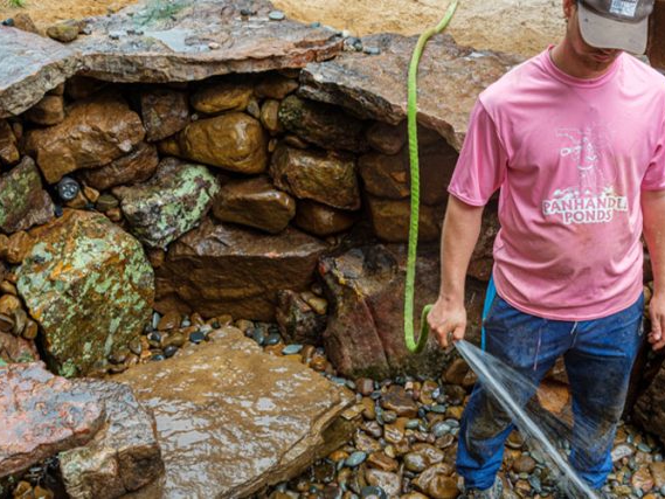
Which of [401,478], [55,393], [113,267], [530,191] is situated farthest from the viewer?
[113,267]

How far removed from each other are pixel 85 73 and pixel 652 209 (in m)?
2.65

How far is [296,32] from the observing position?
4.42m

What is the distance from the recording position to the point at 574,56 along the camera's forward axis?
224 cm

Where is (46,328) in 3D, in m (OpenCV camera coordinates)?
(-1.33, 0.37, 4.21)

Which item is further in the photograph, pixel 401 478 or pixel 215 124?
pixel 215 124

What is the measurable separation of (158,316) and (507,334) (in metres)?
2.62

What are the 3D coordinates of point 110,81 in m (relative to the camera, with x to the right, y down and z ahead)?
(-1.03, -0.79, 4.17)

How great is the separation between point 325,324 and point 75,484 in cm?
191

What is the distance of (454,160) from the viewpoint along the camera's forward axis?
13.2 ft

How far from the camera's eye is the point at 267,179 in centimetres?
467

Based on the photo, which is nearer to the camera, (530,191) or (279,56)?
(530,191)

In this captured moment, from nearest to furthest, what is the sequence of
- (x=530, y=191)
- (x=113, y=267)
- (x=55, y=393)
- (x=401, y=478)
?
(x=530, y=191), (x=55, y=393), (x=401, y=478), (x=113, y=267)

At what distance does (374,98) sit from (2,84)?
61.5 inches

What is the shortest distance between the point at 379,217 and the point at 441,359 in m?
0.79

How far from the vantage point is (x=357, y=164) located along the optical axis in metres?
4.43

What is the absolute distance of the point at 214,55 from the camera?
163 inches

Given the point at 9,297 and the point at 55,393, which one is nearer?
the point at 55,393

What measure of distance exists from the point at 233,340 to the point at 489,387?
192 centimetres

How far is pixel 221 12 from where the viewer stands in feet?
15.5

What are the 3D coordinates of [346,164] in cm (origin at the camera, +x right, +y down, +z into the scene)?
(7, -43, 442)

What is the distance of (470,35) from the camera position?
4926 millimetres

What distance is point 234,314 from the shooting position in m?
4.92
